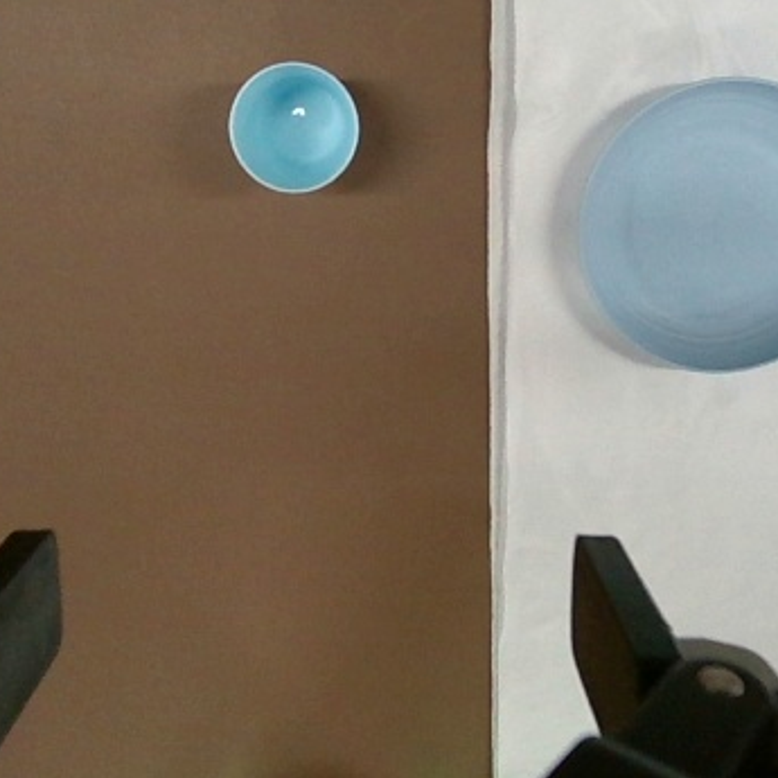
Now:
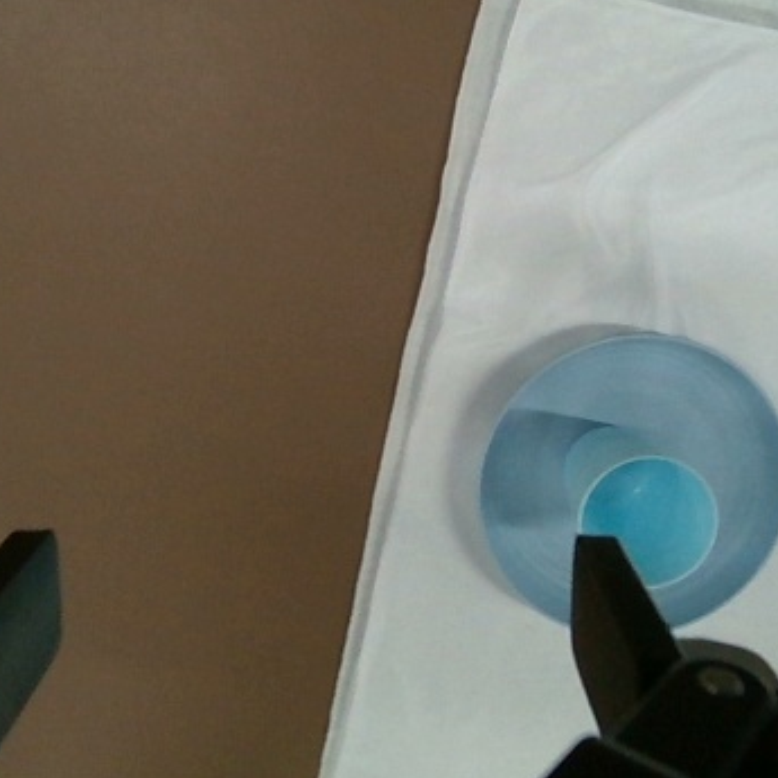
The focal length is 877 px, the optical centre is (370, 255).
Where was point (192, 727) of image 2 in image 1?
[369, 535]
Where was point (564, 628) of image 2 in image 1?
[688, 379]
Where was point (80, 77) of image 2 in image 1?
out of view
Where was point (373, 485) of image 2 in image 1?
[485, 281]
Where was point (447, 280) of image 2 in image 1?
[513, 76]
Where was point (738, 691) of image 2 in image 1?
on the gripper
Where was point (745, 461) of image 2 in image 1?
out of view
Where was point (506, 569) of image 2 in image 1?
[623, 330]
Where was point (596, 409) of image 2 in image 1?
[675, 166]
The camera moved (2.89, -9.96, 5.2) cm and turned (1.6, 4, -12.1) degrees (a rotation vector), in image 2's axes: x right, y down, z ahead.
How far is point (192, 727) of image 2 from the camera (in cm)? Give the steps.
Same point in image 1: (369, 535)
Lens distortion: small
Corrected for the turn = (369, 535) rotated by (-1.6, -4, 12.1) degrees = (246, 550)
Parallax in y = 550 - 727 = -177 px
Pixels from centre = 550 - 255 = 295 px
Depth = (focal length × move down - pixels from centre × move ahead) / parallax = (877 × (-9.96) - 295 × 5.2) / (-177) = (-8734.92 - 1534) / (-177) = -10268.92 / (-177) = 58.0 cm
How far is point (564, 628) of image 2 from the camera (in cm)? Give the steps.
Same point in image 1: (688, 379)
Lens distortion: small
Corrected for the turn = (688, 379) rotated by (-1.6, -4, 12.1) degrees = (587, 458)
Parallax in y = 458 - 628 = -170 px
Pixels from centre = 458 - 255 = 203 px
Depth = (focal length × move down - pixels from centre × move ahead) / parallax = (877 × (-9.96) - 203 × 5.2) / (-170) = (-8734.92 - 1055.6) / (-170) = -9790.52 / (-170) = 57.6 cm
